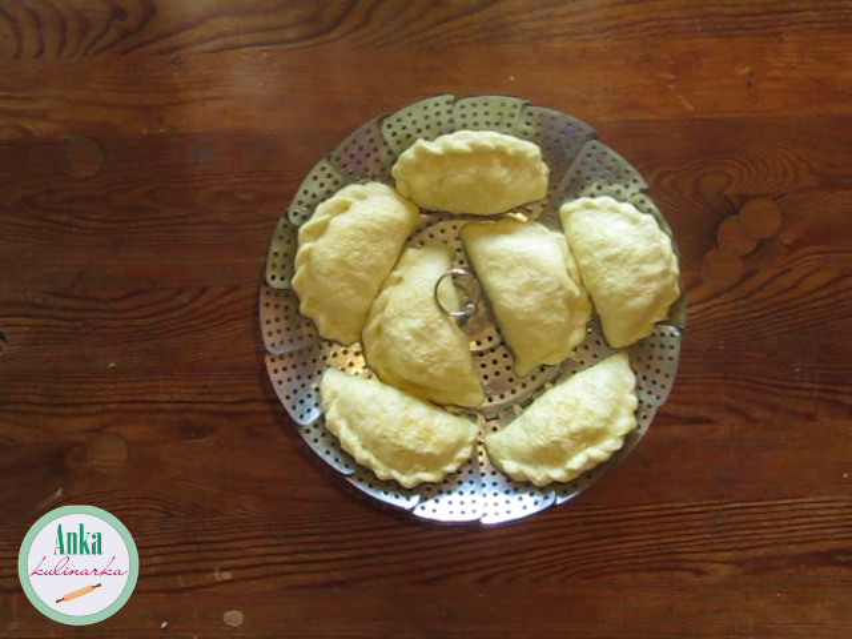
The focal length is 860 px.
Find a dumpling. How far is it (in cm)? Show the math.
Position in the image: (349, 256)
Opposite edges: (317, 329), (382, 184)
Size in the image = √((382 - 317)² + (329 - 184)²) = 159 px
Physical size ≈ 8.8 cm
Depth = focal length · physical size / size in the image = 860 · 8.8 / 159 = 47.6 cm
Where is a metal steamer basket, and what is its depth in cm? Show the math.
Position in the image: (483, 334)
Opposite edges: (431, 518), (483, 99)
Size in the image = √((483 - 431)² + (518 - 99)²) = 422 px
Physical size ≈ 23.6 cm
Depth = focal length · physical size / size in the image = 860 · 23.6 / 422 = 48.1 cm
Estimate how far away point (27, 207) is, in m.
0.503
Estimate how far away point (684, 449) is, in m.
0.498
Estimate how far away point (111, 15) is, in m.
0.500
